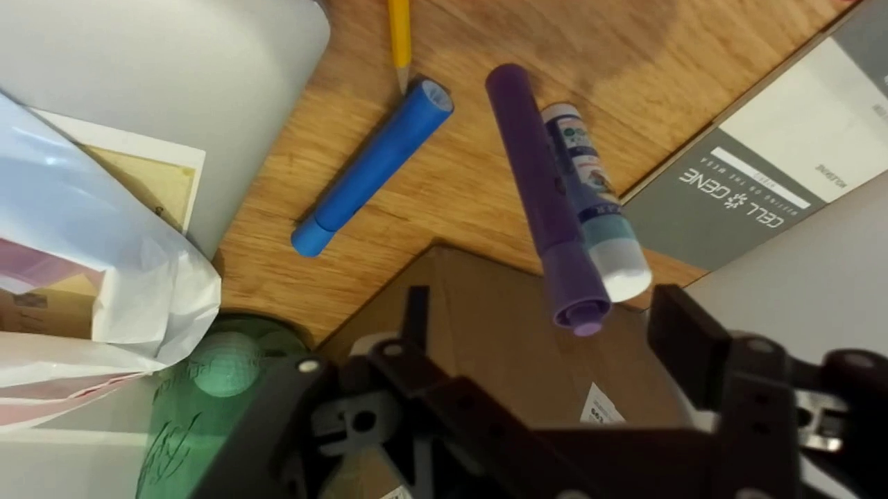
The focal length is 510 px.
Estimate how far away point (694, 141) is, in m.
0.263
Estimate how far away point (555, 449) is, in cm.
8.7
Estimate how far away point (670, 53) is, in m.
0.220
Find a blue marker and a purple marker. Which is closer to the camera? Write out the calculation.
Blue marker: at (424, 111), depth ≈ 20.9 cm
Purple marker: at (578, 295), depth ≈ 15.4 cm
Depths: 15.4 < 20.9
Closer: purple marker
